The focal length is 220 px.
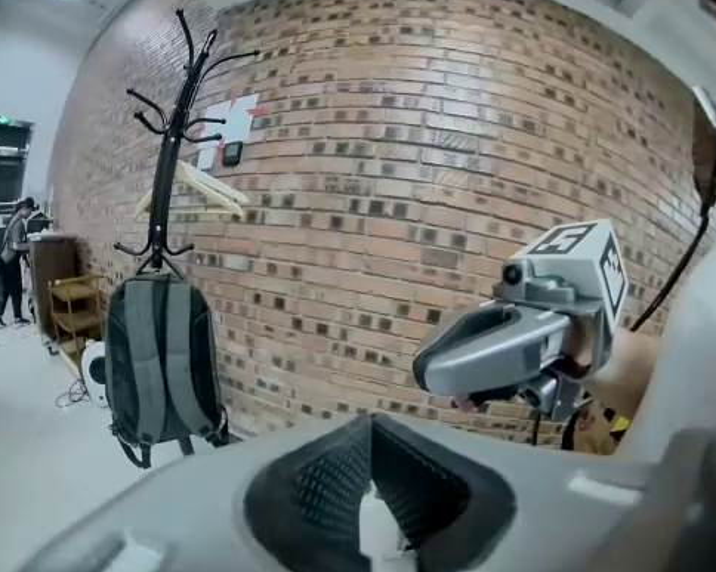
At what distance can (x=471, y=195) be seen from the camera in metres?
0.609

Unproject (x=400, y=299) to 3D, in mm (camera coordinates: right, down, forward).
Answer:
(132, 41, 690)

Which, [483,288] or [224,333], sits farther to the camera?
[224,333]

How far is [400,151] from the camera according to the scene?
0.642 m

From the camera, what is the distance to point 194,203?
2.773 ft

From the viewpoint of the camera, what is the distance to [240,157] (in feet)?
2.520

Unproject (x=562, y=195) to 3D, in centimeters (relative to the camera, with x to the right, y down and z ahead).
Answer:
(64.3, -31.0, 53.5)

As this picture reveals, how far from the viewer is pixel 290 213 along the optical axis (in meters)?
0.744

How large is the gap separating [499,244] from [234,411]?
1.326 meters

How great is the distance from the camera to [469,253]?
62.8cm

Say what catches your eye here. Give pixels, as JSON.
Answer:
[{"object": "backpack", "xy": [161, 365]}]

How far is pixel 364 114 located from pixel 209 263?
811 millimetres

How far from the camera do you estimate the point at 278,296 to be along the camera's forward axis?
0.790 m

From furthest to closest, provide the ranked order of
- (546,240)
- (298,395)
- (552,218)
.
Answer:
1. (298,395)
2. (552,218)
3. (546,240)

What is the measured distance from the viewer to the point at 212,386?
0.526m

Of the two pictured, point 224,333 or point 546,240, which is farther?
point 224,333

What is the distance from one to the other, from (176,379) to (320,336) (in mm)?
458

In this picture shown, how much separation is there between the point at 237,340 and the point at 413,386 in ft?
2.389
